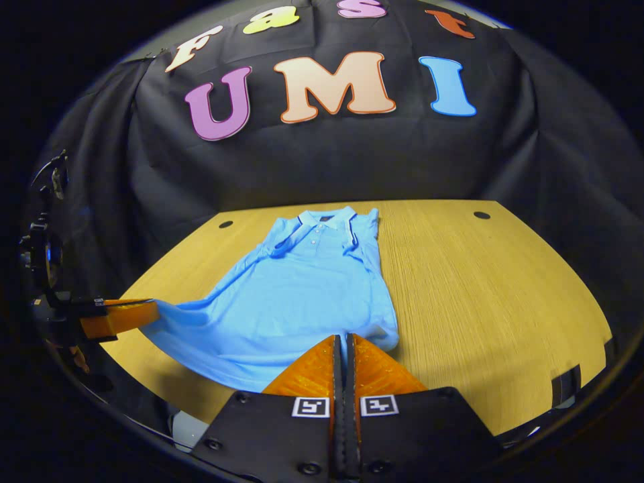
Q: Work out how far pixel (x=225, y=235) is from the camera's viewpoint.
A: about 25.0 in
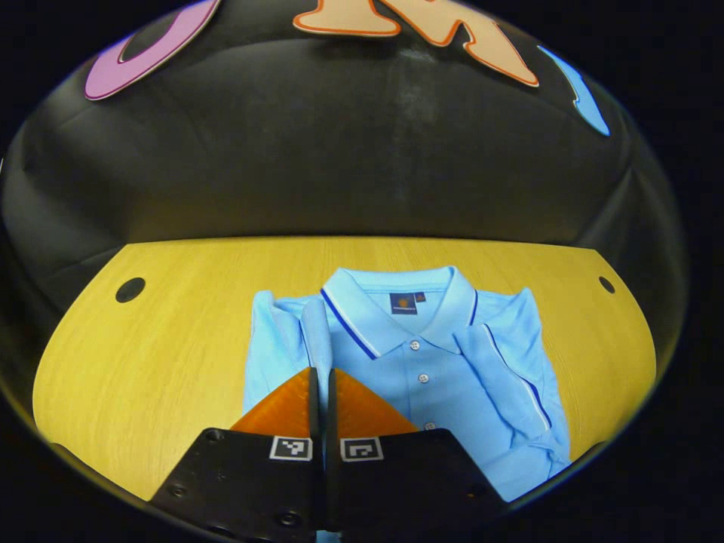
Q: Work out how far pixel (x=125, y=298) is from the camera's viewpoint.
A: about 7.9 in
